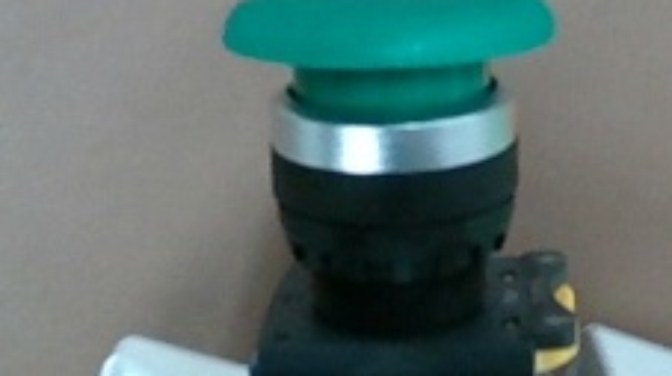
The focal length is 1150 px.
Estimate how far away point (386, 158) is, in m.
0.132
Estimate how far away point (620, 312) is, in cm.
43.8
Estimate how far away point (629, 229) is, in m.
0.431
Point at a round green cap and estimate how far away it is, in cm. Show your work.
Position in the image: (392, 48)
Opposite edges: (229, 48), (534, 48)
Size in the image = 534 - 229 = 305 px
Actual size: about 3.7 cm
Distance from the camera = focal length * actual size / size in the image = 1150 * 3.7 / 305 = 14.0 cm
